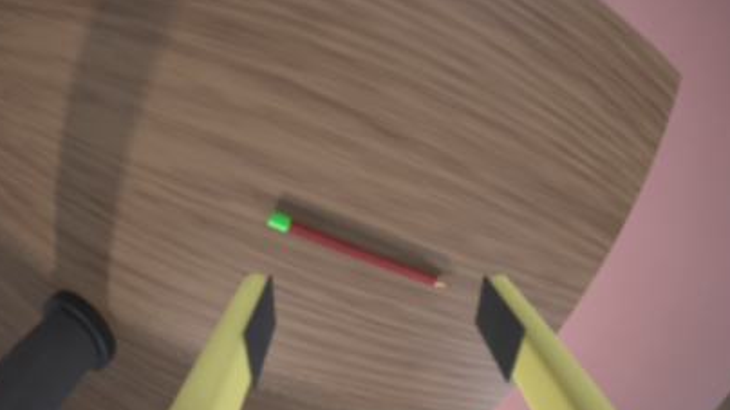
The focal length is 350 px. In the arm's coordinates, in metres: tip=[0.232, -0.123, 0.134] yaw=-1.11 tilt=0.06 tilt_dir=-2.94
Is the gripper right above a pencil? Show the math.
Pencil: pixel (353, 250)
Spot straight below the gripper: (367, 192)
Gap right in the image ≈ -0.009 m
Gap up in the image ≈ -0.036 m
Image right, in the arm's axes = (cos(yaw), sin(yaw)) = (cos(-1.11), sin(-1.11)) = (0.445, -0.896)
Image up, in the arm's axes = (-sin(yaw), cos(yaw)) = (0.896, 0.445)
Move = gap right × image right + gap up × image up = -0.009 × (0.445, -0.896) + (-0.036) × (0.896, 0.445) = (-0.036, -0.008) m
New position = tip + move = (0.232, -0.123) + (-0.036, -0.008) = (0.196, -0.131) m
Distance to move = √((-0.036)² + (-0.008)²) = 0.037 m
Lined up (within 0.02 m)? 0.037 ≥ 0.02, so no
